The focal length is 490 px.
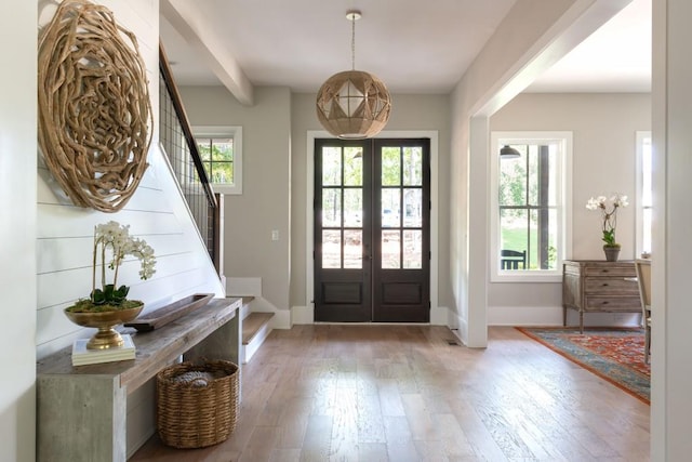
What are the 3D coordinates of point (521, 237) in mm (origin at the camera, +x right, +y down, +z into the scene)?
(2180, 80, 6035)

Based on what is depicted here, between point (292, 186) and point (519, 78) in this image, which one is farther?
point (292, 186)

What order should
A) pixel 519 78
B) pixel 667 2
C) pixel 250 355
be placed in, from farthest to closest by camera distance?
1. pixel 250 355
2. pixel 519 78
3. pixel 667 2

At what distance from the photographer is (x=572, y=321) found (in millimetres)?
5859

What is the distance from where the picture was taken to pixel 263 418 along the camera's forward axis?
301 cm

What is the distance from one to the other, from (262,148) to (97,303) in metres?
4.07

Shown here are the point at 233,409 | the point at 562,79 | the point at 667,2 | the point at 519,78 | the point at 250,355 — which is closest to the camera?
the point at 667,2

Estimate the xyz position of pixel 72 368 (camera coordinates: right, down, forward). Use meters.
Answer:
(-0.93, 0.47, 1.65)

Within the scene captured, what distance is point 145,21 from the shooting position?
2631 mm

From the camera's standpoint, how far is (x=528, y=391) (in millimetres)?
3568

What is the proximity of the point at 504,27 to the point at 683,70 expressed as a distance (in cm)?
236

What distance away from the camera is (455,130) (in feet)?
18.3

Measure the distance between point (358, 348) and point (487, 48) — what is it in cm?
302

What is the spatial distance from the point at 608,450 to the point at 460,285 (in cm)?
284

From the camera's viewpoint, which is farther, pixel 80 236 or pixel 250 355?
pixel 250 355

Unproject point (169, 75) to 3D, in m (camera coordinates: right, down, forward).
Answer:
(-1.08, -0.95, 2.98)

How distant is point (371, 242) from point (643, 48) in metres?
3.36

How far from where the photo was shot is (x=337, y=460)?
2471mm

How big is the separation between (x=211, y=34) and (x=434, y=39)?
187cm

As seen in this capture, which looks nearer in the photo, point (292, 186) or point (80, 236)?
point (80, 236)

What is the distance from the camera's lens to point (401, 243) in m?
5.98

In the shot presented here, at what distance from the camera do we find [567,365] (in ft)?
13.9

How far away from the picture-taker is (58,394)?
160 cm
